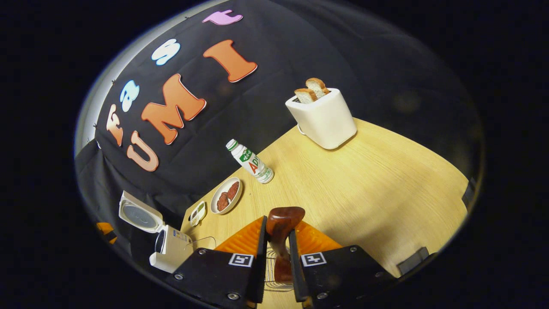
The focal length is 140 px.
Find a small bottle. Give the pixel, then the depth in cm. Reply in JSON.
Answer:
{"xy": [251, 163], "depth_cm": 41.4}

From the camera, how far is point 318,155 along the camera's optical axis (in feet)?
1.32

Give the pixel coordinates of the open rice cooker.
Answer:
[172,251]

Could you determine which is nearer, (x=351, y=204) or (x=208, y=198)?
(x=351, y=204)

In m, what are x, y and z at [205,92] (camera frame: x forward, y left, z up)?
(0.535, 0.340, 0.359)

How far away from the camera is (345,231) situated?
190 mm

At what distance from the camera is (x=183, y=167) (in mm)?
717

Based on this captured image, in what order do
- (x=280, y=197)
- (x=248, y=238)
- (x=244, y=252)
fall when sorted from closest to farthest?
1. (x=244, y=252)
2. (x=248, y=238)
3. (x=280, y=197)

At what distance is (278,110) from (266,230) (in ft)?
2.19

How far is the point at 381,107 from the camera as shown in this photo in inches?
22.62

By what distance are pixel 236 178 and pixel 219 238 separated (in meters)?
0.30

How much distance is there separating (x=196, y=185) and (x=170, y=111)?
1.833ft

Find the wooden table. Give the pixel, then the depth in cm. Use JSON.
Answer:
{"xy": [365, 184], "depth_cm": 23.4}

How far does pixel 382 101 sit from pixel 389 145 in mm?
541

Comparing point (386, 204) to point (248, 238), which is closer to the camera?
point (248, 238)

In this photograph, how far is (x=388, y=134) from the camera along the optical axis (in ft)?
0.88

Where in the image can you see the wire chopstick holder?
(270,281)

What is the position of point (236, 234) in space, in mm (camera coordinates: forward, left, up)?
(99, 34, -76)

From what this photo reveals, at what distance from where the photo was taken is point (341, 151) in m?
0.35

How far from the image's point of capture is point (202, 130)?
0.64m

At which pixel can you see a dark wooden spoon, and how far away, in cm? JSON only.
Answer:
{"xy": [284, 216], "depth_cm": 10.2}

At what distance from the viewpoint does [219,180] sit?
83.3 cm

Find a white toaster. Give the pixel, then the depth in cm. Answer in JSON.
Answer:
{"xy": [322, 116], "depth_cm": 29.9}
